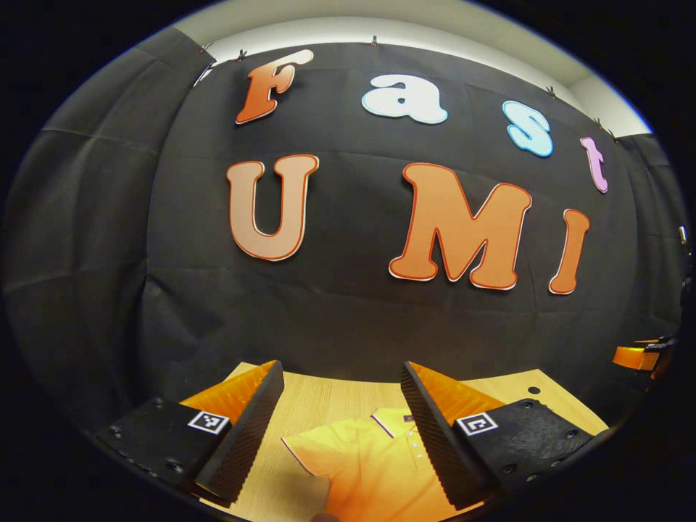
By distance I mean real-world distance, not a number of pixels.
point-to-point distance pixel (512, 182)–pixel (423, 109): 32.7 cm
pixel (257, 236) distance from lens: 60.7 cm
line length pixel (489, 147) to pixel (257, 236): 70.2 cm
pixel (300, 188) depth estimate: 57.0 cm
